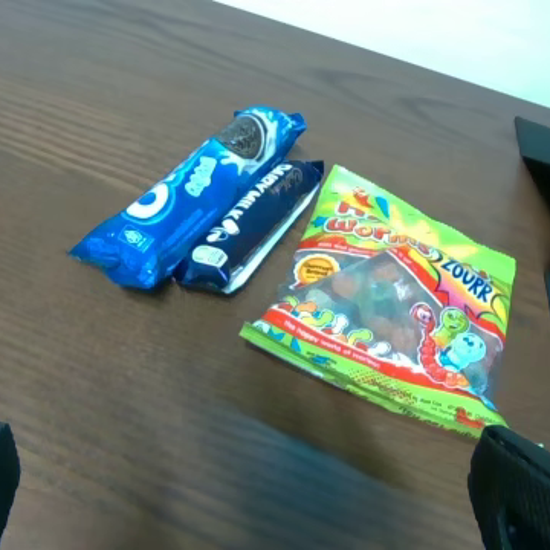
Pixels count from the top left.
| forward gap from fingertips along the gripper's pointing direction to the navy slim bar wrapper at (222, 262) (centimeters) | 17.0 |
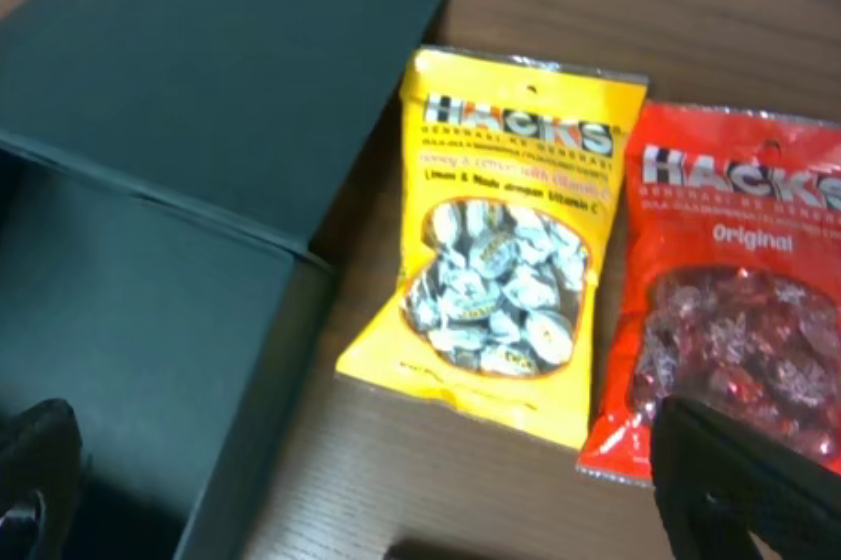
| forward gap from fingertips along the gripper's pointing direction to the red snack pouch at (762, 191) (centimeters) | 16.7 |
